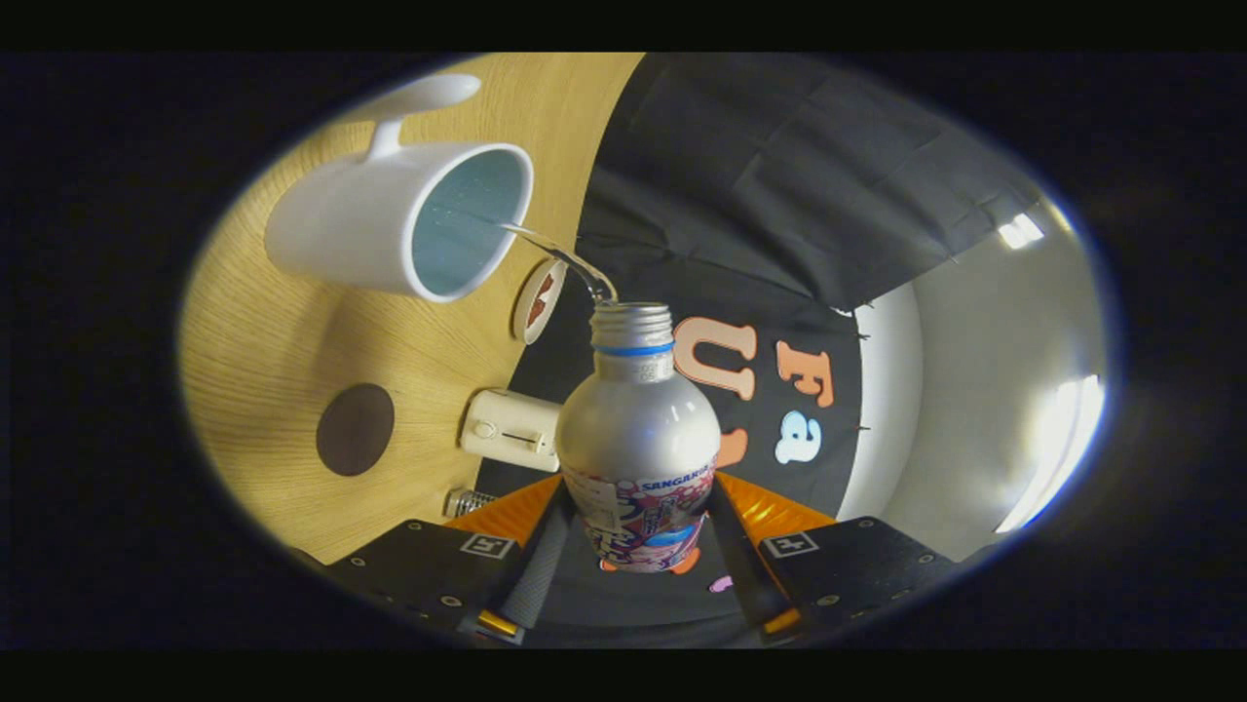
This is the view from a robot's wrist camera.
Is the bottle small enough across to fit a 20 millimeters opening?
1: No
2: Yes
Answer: 1
